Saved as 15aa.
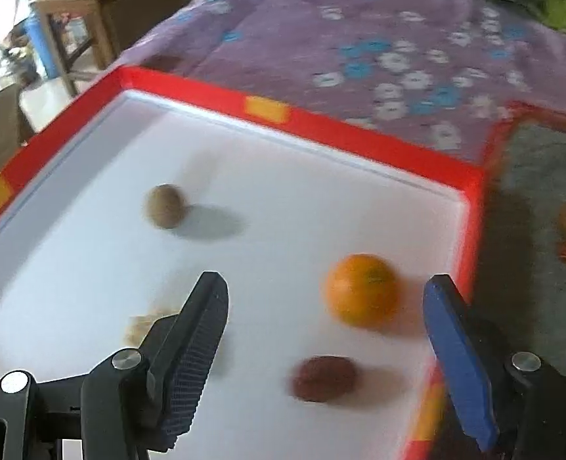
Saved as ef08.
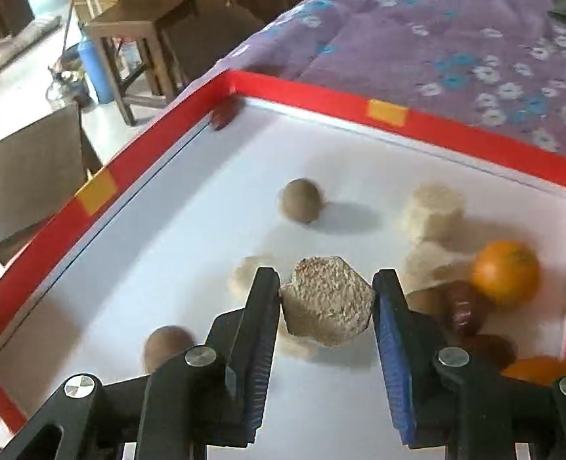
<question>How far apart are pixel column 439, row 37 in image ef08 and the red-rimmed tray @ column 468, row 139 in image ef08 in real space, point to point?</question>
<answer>17.7 cm</answer>
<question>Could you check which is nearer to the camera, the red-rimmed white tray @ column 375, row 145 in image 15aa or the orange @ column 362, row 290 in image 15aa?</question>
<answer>the orange</answer>
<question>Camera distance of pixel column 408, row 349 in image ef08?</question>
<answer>8.4 cm</answer>
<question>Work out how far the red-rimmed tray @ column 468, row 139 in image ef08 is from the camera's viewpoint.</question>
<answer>22.3 cm</answer>
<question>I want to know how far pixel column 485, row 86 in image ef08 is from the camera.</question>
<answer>28.5 cm</answer>
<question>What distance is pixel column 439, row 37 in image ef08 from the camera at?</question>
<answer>33.7 cm</answer>
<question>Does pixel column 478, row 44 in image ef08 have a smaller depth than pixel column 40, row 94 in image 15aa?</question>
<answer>yes</answer>
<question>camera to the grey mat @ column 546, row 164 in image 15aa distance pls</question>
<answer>22.9 cm</answer>
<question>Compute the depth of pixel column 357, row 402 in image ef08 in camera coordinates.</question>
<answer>15.3 cm</answer>
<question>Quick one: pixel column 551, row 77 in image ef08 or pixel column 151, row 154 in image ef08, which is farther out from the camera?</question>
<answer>pixel column 551, row 77 in image ef08</answer>
